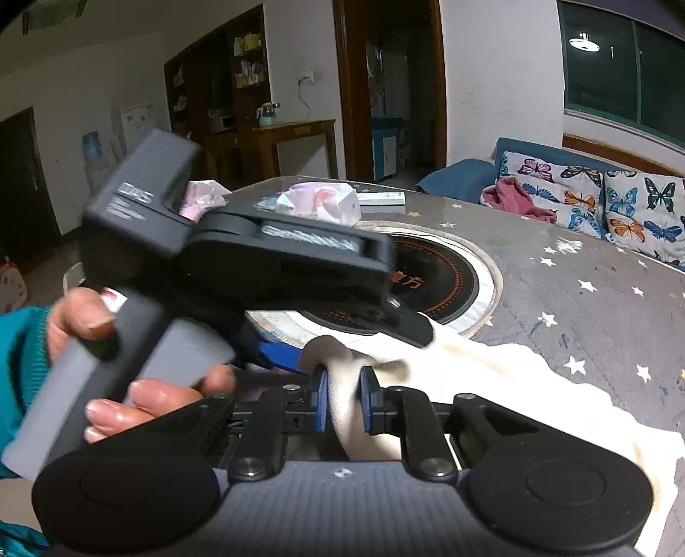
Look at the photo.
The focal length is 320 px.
Depth to the spot at pixel (101, 196), please. Give it in metres.
About 0.10 m.

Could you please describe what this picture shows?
The picture shows hand-held grippers working with a piece of cream fabric on a grey table decorated with white stars, in a room with a blue sofa and patterned cushions.

Say the depth of the cream cloth near (492, 377). Give it in metres.
About 0.21 m.

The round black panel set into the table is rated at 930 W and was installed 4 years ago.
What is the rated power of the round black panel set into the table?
The panel is rated at 930 W.

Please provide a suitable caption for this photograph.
Grippers handling cream fabric on a star-patterned table in a living area.

Check: the spot at pixel (437, 468) nearer than 0.1 m to camera? Return a boolean.
True

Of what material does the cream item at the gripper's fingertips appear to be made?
It appears to be made of soft fabric.

